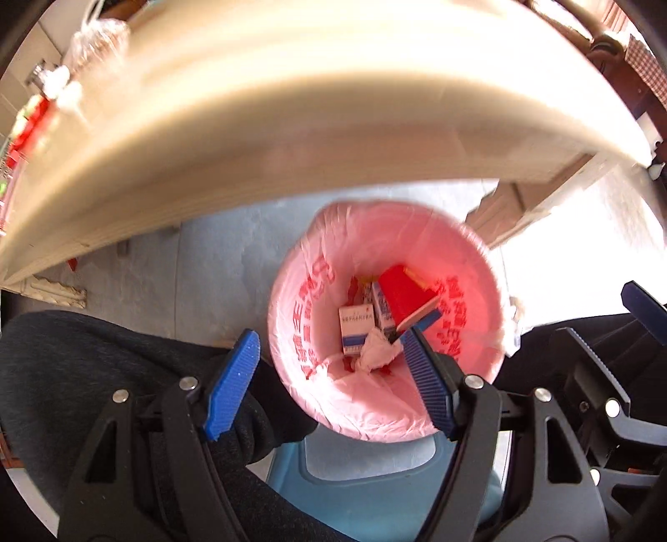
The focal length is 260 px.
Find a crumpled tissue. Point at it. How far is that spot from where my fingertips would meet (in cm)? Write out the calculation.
Where the fingertips would meet: at (333, 334), depth ≈ 13.1 cm
Crumpled tissue: at (375, 355), depth ≈ 39.9 cm
Ahead = object depth − fingertip depth = 39.9 − 13.1 = 26.8 cm
Right of the fingertips ≈ 6.9 cm
Down from the fingertips ≈ 10.7 cm
Straight-line distance = √(ahead² + right² + down²) = √(26.8² + 6.9² + 10.7²) = 29.7 cm
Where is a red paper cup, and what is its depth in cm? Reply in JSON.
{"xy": [400, 288], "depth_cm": 38.3}
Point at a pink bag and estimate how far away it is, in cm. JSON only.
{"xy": [292, 300], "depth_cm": 28.1}
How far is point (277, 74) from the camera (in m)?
0.078
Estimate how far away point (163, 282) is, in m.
0.560
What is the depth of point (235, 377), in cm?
8.7
